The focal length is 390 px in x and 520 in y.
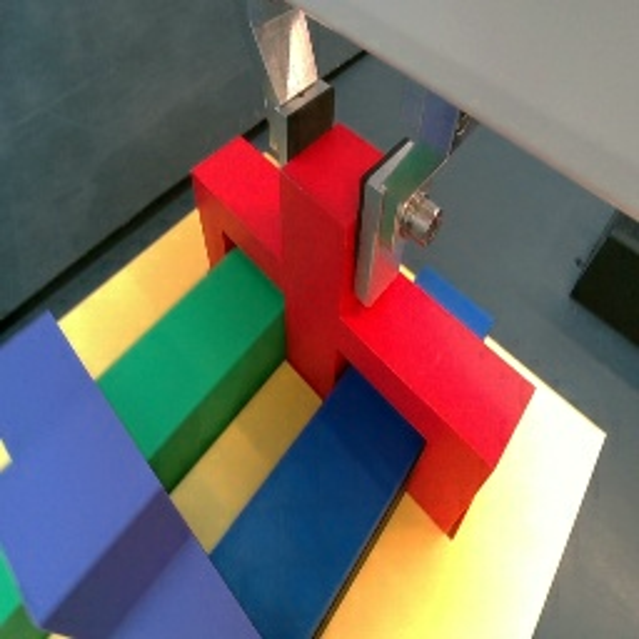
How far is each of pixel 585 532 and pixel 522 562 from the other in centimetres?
9.0

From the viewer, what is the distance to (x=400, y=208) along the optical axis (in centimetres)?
10.9

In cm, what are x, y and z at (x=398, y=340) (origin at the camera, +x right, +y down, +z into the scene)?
(3.1, 0.5, 14.1)

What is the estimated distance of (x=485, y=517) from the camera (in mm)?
164

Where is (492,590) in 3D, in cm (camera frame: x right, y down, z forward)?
(7.1, 7.9, 15.1)

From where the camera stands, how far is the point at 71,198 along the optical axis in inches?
11.04

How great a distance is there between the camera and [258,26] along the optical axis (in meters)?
0.113

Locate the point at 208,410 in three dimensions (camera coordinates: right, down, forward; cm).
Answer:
(-4.3, 2.8, 16.3)

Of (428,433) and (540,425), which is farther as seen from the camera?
(540,425)

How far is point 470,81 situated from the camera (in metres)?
0.066

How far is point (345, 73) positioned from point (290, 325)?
0.319 metres

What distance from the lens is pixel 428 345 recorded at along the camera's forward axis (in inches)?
5.51

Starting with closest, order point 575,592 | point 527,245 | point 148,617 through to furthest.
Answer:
point 148,617 < point 575,592 < point 527,245

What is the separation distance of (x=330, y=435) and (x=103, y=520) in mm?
81

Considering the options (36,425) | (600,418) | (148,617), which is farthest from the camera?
(600,418)

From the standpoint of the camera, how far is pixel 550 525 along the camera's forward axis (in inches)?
6.38

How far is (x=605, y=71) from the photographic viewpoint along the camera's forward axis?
0.052 m

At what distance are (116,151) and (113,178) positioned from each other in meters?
0.016

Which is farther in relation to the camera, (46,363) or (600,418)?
(600,418)

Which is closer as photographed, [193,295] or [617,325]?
[193,295]

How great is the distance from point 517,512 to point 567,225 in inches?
9.29

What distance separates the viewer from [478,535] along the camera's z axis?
0.160 metres

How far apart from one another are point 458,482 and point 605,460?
15.9cm
